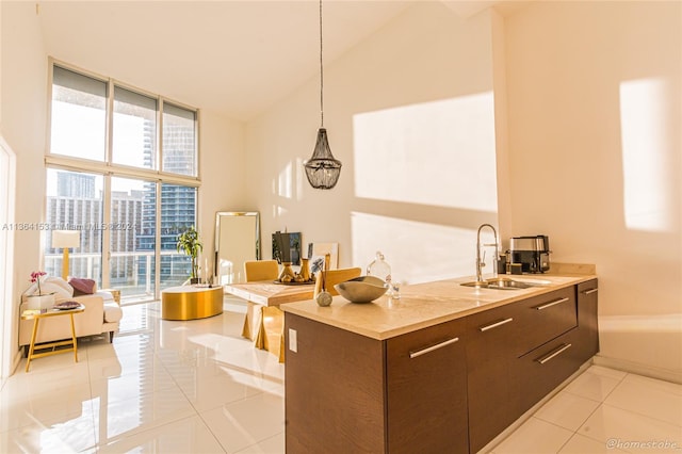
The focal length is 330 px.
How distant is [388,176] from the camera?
14.8 feet

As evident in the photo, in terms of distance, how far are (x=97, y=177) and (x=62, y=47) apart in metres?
2.03

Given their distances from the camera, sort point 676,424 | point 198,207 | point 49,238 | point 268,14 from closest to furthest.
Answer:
point 676,424
point 268,14
point 49,238
point 198,207

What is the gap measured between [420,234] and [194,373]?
287cm

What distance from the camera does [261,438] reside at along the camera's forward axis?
202 centimetres

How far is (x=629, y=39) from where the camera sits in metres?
2.80

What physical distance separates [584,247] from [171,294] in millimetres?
5254

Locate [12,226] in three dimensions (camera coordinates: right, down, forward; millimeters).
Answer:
(-3031, -5, 3004)

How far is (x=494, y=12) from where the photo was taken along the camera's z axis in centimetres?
345

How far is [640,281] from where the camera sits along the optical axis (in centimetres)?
272

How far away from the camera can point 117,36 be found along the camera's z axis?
4.70m

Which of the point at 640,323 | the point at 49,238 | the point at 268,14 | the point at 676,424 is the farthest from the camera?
the point at 49,238

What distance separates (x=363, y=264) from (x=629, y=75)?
3503 millimetres

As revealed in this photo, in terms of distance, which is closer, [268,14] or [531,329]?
[531,329]

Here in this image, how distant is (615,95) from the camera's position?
113 inches

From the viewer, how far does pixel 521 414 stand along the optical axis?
1948 millimetres

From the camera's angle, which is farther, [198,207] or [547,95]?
[198,207]

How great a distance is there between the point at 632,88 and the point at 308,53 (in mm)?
4266

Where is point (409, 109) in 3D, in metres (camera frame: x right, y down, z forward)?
(0.90, -1.53, 4.25)

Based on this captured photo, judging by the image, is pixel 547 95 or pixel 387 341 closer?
pixel 387 341

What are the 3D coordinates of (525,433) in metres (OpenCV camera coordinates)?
(1.11, 1.24, 1.95)

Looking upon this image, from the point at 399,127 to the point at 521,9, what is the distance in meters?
1.75

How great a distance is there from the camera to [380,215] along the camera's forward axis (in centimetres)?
461
